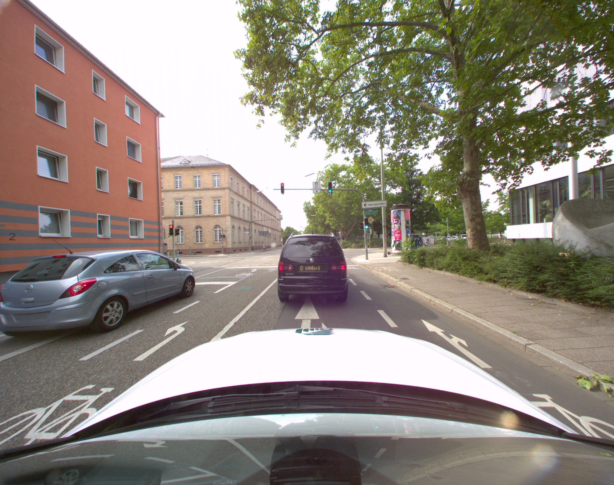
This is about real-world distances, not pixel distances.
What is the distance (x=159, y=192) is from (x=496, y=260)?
21.9 metres

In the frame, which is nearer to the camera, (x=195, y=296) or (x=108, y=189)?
(x=195, y=296)

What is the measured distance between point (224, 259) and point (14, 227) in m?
13.6

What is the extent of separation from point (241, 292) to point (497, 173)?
10985 mm

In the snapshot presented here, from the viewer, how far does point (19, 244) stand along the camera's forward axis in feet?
31.9

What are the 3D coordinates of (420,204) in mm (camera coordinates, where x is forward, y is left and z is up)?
(39935, -18972, 6370)

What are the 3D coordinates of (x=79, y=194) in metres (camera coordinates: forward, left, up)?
(12.26, 12.41, 2.47)

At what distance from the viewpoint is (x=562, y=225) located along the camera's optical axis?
5.07 meters

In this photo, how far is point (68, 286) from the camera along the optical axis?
11.8ft

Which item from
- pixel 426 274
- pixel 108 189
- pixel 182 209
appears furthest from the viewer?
pixel 182 209

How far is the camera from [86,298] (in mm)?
3702

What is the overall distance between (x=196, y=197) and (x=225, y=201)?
454 centimetres

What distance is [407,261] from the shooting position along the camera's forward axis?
12.5m

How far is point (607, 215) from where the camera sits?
5.47 meters

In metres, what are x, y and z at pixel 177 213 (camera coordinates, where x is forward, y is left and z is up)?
(36.11, 21.10, 4.24)

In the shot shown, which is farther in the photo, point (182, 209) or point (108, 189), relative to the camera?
point (182, 209)

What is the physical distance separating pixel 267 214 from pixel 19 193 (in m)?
53.2

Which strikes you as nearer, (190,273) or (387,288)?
(190,273)

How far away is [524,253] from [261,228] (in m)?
53.3

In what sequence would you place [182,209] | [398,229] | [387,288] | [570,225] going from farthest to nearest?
[182,209] → [398,229] → [387,288] → [570,225]

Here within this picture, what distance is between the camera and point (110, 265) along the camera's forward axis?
171 inches

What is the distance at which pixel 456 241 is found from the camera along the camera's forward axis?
402 inches

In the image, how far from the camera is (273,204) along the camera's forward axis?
2814 inches
